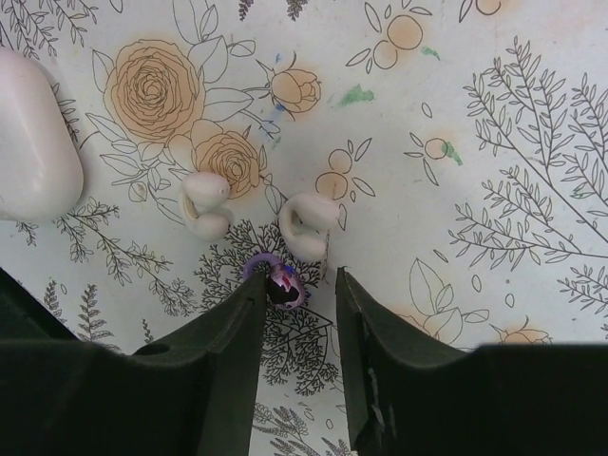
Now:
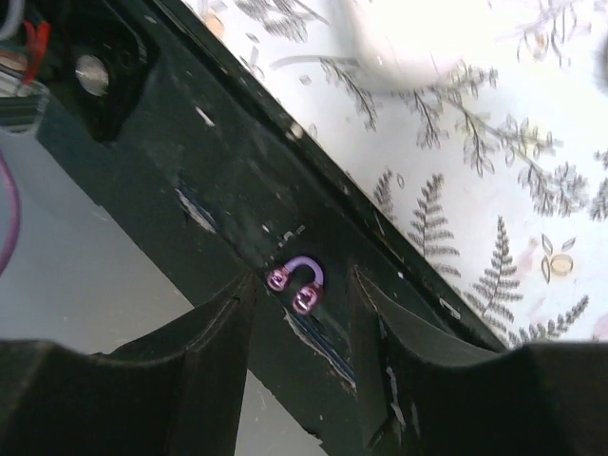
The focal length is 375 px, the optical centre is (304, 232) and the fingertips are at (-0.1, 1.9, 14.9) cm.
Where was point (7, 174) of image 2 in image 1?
out of view
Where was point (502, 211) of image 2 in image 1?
[143, 314]
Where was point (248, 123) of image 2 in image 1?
out of view
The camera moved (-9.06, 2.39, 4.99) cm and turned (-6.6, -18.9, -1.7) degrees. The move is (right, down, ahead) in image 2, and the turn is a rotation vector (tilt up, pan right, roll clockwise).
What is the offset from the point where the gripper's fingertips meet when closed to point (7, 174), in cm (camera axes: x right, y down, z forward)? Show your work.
Match in image 1: out of view, so can't triangulate
Depth by eye ≈ 27.0 cm
Right of the camera ≈ -21.8 cm
Down from the camera ≈ -4.2 cm
From the fingertips = (right, down, depth) - fingertips = (-21.8, -4.2, 27.0) - (-0.1, 1.9, 14.9) = (-21.7, -6.1, 12.1) cm
Between the fingers? no
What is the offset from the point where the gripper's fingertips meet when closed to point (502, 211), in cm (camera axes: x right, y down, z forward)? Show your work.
Match in image 1: (143, 314)
Lens distortion: small
With the camera's turn undone = (143, 314) rotated by (6.6, 18.9, 1.7) degrees = (276, 262)
Disparity in x = 276 - 502 = -226 px
Pixels from centre = 276 - 304 = -28 px
Depth = (focal length * move right - pixels from centre * move ahead) / disparity = (375 * (-9.06) - (-28) * 4.99) / (-226) = (-3397.5 - (-139.72)) / (-226) = -3257.78 / (-226) = 14.4 cm
Right of the camera = (x - centre x) * depth / focal length = (502 - 304) * 14.4 / 375 = 7.6 cm
Down from the camera = (y - centre y) * depth / focal length = (211 - 232) * 14.4 / 375 = -0.8 cm
From the fingertips = (right, down, depth) - fingertips = (7.6, -0.8, 14.4) - (-0.1, 1.9, 14.9) = (7.7, -2.7, -0.5) cm
Between the fingers? no
